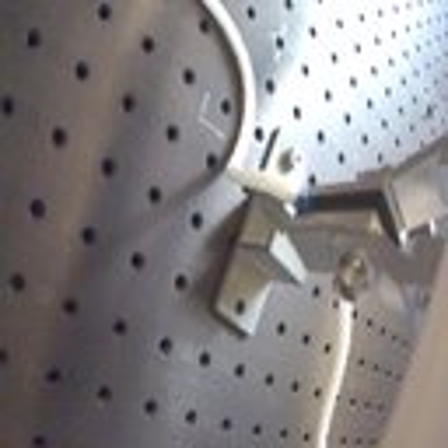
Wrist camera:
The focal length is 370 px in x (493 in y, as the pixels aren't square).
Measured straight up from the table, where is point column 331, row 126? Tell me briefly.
It's 0.000 metres up.
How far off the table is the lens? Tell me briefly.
It's 0.157 metres up.
